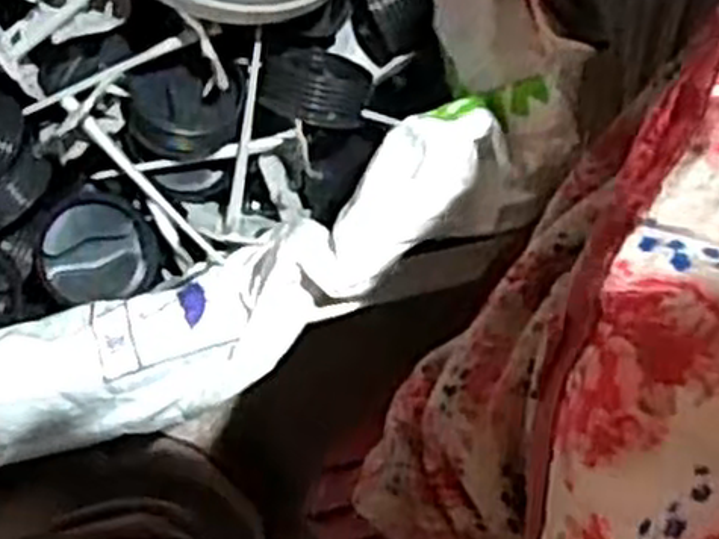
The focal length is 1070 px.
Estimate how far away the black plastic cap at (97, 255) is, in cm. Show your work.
Opposite edges: (34, 252), (161, 253)
Actual span: about 7.5 cm
Apparent span = sqrt((161 - 34)^2 + (253 - 252)^2) = 127 px
Depth = focal length * actual span / apparent span = 1070 * 7.5 / 127 = 63.2 cm
